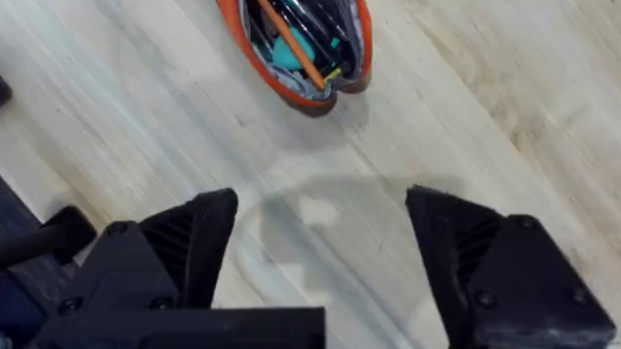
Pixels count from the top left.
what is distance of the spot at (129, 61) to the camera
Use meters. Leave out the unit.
0.403
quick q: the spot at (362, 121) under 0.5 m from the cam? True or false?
True.
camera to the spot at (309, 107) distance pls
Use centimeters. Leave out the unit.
40.1
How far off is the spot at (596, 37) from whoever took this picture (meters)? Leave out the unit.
0.390
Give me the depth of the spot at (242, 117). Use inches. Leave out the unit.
15.9
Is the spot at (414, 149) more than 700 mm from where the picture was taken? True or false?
False.
